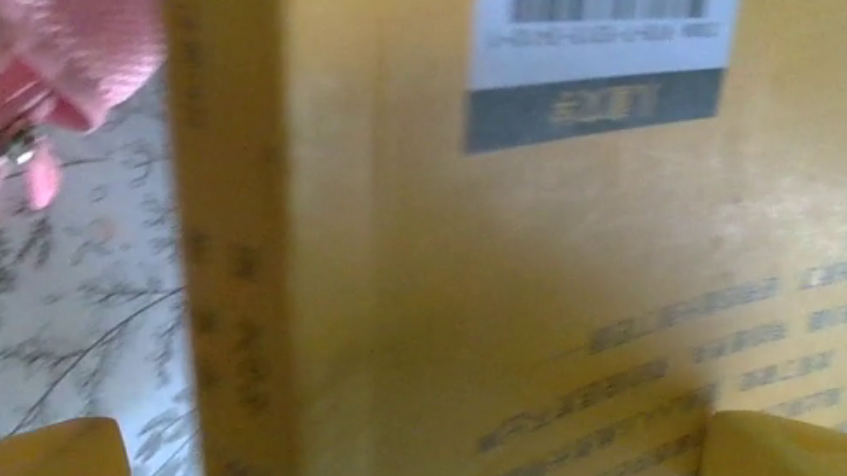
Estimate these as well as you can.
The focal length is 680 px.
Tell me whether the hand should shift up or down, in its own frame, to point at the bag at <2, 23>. Shift up.
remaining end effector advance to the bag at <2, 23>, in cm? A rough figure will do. 9 centimeters ahead.
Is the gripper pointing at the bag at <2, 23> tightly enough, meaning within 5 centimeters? no
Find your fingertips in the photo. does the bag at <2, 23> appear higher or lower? The bag at <2, 23> is higher in the photo.
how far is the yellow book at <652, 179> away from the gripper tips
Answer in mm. Something like 49 millimeters.
